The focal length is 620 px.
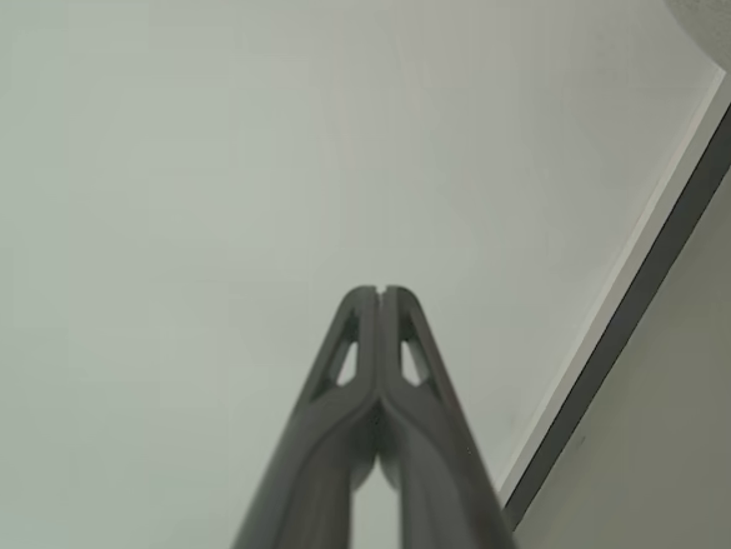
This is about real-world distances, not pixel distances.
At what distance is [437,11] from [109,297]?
1.156 ft

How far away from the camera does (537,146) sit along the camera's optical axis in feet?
1.617

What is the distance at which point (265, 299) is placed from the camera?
564 millimetres

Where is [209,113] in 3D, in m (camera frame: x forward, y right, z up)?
(0.437, -0.114, 0.117)

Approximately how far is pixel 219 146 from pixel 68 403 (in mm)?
308

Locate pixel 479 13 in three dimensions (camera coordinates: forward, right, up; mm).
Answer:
(426, 83, 190)

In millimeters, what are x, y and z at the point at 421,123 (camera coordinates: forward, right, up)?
(461, 43, 116)

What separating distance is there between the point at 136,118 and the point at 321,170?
0.459 feet

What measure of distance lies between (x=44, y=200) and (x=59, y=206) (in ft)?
0.036

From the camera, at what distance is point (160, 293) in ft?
1.744

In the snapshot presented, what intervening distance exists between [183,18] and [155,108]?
0.068 meters

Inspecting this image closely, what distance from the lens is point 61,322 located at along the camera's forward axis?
1.731 ft

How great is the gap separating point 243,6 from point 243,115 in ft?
0.254

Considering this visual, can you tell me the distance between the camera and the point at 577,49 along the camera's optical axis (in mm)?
457

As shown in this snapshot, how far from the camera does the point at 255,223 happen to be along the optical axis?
1.651 feet

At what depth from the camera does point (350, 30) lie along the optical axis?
41.6 centimetres

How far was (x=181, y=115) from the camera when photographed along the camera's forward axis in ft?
1.428

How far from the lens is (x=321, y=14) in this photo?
16.05 inches
